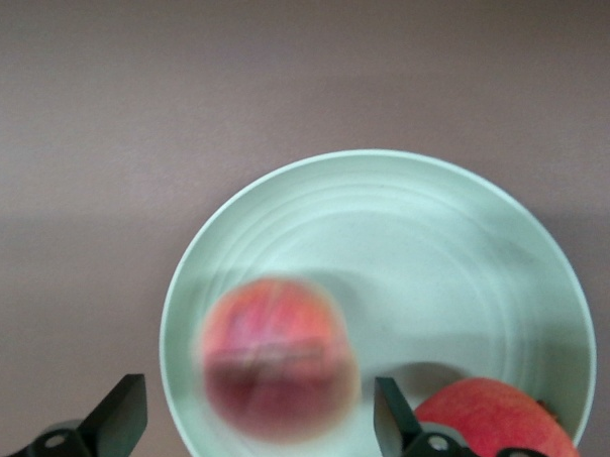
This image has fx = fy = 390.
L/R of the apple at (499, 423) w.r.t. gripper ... Right.
